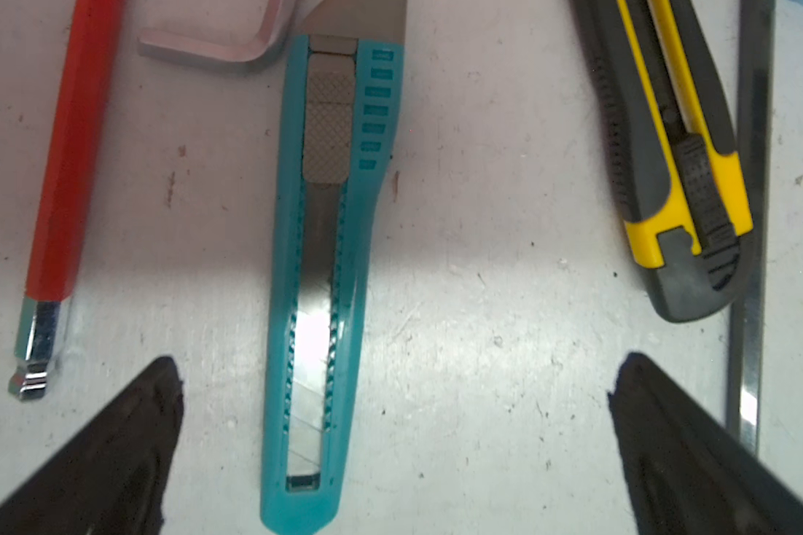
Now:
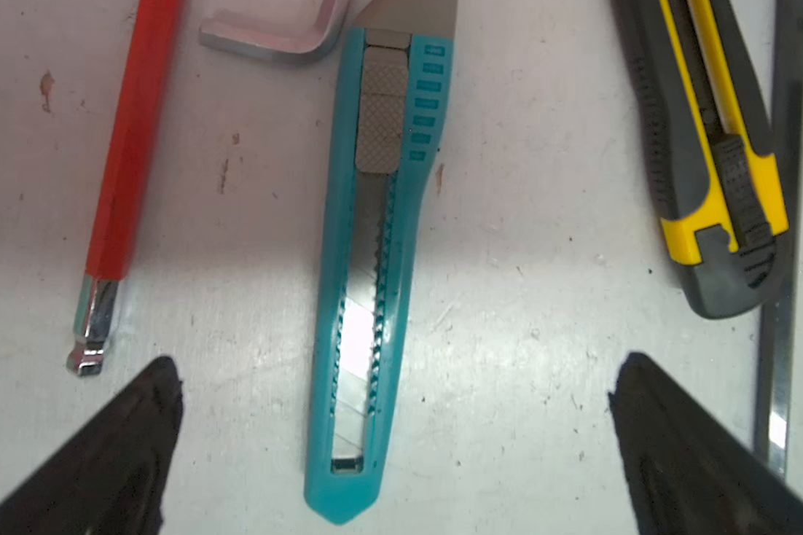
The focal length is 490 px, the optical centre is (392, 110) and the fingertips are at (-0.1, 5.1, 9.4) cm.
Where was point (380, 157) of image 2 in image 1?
[328, 167]
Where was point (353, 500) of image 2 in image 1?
[310, 517]
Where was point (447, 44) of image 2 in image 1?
[396, 48]
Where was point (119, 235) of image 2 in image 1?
[62, 253]
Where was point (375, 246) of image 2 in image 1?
[327, 258]
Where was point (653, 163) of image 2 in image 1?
[614, 165]
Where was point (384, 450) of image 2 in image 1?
[342, 465]
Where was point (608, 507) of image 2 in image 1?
[576, 515]
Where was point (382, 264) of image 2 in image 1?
[335, 276]
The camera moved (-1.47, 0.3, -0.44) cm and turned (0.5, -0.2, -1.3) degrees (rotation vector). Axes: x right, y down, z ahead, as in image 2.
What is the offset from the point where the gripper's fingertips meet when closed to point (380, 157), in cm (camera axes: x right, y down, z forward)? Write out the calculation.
In image 1: (328, 167)
Lens distortion: small
Without the rotation = (328, 167) rotated by (-0.5, 0.2, 1.3) degrees = (328, 170)
Parallax in x = 328 - 380 = -52 px
Pixels from centre = 328 - 392 = -64 px
Depth = (focal length * move right - pixels from centre * move ahead) / parallax = (490 * (-1.47) - (-64) * (-0.44)) / (-52) = (-720.3 - 28.16) / (-52) = -748.46 / (-52) = 14.4 cm
Right of the camera = (x - centre x) * depth / focal length = (380 - 392) * 14.4 / 490 = -0.4 cm
Down from the camera = (y - centre y) * depth / focal length = (157 - 110) * 14.4 / 490 = 1.4 cm
From the fingertips = (right, down, depth) - fingertips = (-0.4, 1.4, 14.4) - (-0.1, 5.1, 9.4) = (-0.3, -3.7, 5.0) cm
Would closing now pinch that exact spot? no
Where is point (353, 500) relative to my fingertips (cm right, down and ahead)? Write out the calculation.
In image 1: (310, 517)
Lens distortion: small
Without the rotation = (310, 517) rotated by (-0.5, 0.2, 1.3) degrees = (302, 522)
Parallax in x = 302 - 353 = -51 px
Pixels from centre = 302 - 392 = -90 px
Depth = (focal length * move right - pixels from centre * move ahead) / parallax = (490 * (-1.47) - (-90) * (-0.44)) / (-51) = (-720.3 - 39.6) / (-51) = -759.9 / (-51) = 14.9 cm
Right of the camera: about -1.2 cm
Down from the camera: about 11.1 cm
From the fingertips = (right, down, depth) - fingertips = (-1.2, 11.1, 14.9) - (-0.1, 5.1, 9.4) = (-1.1, 6.0, 5.5) cm
Would closing now pinch that exact spot? no
